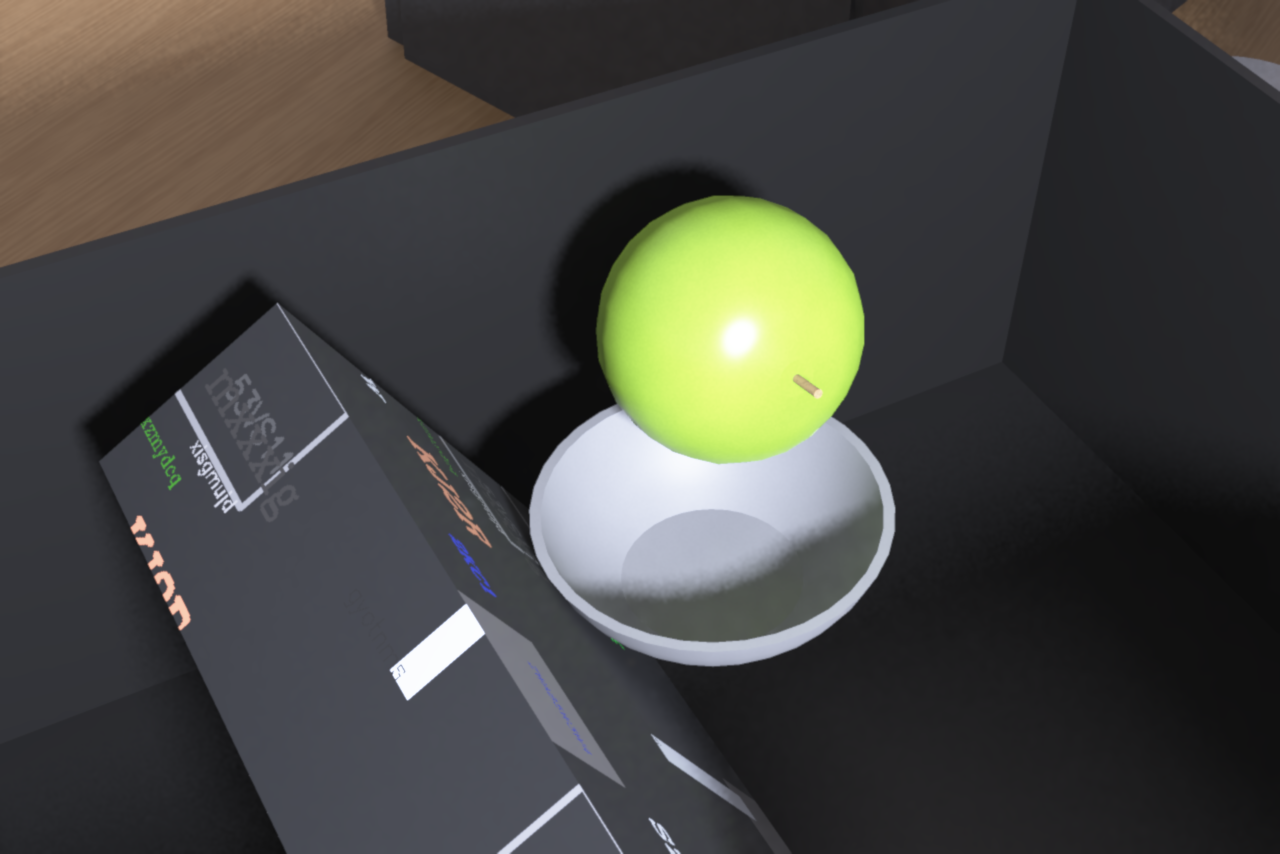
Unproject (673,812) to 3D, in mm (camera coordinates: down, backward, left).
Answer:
(85, -415, -7)

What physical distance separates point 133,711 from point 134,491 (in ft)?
0.471

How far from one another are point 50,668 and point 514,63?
0.348m

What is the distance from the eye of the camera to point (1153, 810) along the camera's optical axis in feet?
1.822

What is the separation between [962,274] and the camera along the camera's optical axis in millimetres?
652

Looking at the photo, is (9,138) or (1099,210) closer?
(1099,210)

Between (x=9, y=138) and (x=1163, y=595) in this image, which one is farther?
(x=9, y=138)

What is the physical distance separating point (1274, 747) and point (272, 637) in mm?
322

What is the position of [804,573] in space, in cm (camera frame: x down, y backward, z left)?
(4.1, -52.7, -4.6)

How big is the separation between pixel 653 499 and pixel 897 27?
159 millimetres

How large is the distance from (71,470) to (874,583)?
0.848 feet

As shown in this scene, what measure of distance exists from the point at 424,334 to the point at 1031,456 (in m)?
0.236

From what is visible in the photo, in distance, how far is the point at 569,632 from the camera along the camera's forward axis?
1.534 ft

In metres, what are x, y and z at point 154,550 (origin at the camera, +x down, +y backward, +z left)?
(0.029, -0.442, 0.114)

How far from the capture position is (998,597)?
614 mm

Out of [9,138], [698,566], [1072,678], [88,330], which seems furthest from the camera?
[9,138]

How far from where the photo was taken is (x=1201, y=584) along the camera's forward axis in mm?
620

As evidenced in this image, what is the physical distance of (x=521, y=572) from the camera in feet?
1.549

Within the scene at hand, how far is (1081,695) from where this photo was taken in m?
0.586

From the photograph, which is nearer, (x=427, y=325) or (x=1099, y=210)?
(x=427, y=325)

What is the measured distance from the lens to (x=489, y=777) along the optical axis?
370 mm

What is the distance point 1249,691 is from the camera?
0.588 metres

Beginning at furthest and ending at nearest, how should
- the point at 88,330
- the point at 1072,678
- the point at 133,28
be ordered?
the point at 133,28
the point at 1072,678
the point at 88,330
